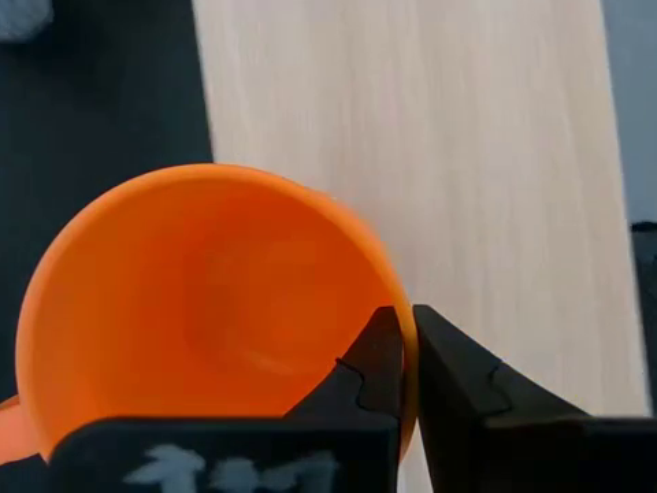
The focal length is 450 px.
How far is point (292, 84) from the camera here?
0.21 metres

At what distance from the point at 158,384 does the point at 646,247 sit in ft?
2.34

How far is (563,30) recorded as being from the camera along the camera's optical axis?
21.3 cm

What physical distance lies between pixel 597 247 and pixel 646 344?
1.784 feet

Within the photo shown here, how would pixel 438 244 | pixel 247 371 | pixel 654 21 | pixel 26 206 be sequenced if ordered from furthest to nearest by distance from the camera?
pixel 654 21
pixel 26 206
pixel 438 244
pixel 247 371

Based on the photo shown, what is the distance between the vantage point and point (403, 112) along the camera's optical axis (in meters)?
0.21

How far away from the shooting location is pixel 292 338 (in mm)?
153

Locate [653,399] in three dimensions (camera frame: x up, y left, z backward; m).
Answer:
(-0.224, -0.476, -0.609)

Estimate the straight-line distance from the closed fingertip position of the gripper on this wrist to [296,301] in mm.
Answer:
53

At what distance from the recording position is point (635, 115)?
105.8 centimetres

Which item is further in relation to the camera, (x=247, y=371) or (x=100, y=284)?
(x=247, y=371)

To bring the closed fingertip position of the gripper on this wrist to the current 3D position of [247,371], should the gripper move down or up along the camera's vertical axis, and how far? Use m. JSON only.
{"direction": "down", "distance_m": 0.023}

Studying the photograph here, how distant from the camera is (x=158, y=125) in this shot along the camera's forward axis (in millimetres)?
346

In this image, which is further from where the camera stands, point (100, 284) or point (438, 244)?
point (438, 244)

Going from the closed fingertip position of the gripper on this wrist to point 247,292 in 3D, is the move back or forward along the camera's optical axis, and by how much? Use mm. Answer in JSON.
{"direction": "forward", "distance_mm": 44}

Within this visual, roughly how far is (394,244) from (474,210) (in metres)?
0.04

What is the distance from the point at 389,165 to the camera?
21.0 centimetres

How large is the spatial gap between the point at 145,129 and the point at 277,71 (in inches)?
7.04

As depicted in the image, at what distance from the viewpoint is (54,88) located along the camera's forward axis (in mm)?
343

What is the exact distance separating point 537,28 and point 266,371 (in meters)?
0.21

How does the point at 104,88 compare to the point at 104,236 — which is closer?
the point at 104,236

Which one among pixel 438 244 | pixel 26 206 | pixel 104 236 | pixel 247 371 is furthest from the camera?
pixel 26 206

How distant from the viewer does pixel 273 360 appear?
153mm

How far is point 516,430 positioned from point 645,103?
1338 mm

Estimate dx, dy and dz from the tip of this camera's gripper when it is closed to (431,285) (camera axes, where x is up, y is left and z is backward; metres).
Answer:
(0.000, -0.031, -0.101)

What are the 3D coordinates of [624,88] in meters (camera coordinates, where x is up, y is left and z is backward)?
(0.399, -0.746, -1.057)

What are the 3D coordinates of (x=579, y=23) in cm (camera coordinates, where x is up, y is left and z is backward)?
(11.2, -12.6, -21.3)
